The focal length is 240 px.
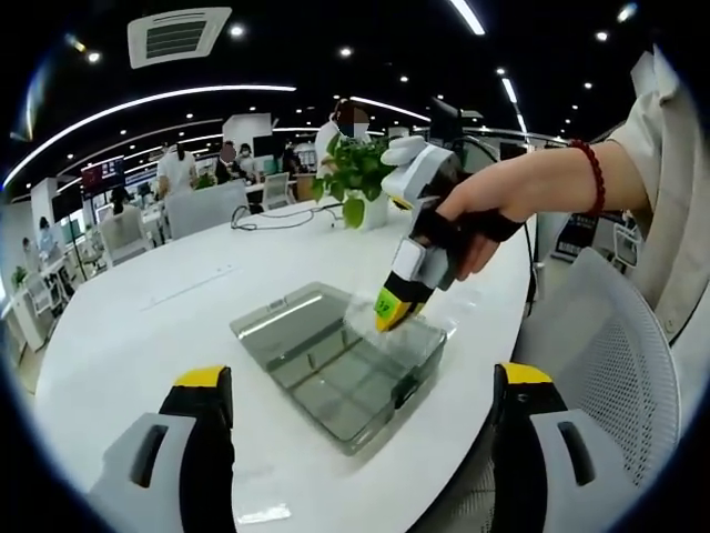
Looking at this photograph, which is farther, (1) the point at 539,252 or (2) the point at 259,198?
(2) the point at 259,198

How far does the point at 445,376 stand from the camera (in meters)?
0.232

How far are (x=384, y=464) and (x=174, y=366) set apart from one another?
0.296 meters

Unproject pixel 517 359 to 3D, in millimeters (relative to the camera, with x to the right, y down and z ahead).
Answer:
(205, 122, 238)

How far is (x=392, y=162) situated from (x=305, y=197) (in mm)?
4314

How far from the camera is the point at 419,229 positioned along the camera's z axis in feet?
0.614

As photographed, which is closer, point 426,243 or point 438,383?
point 426,243

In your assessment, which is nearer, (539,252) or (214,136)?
(539,252)

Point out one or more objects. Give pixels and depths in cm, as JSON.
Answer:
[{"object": "box", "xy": [323, 372], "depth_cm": 24.8}]

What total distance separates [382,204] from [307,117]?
230.53 inches

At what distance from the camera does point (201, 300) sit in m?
0.387

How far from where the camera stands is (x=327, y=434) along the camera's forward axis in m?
0.175

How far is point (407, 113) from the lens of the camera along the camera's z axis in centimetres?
490.4

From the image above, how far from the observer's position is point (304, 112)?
497.9 centimetres

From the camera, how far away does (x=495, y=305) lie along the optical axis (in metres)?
0.343

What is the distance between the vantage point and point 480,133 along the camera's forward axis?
4.542m

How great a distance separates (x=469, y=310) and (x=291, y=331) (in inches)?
10.56

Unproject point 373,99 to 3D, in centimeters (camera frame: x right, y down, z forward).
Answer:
(29.9, -395.0, 454.8)
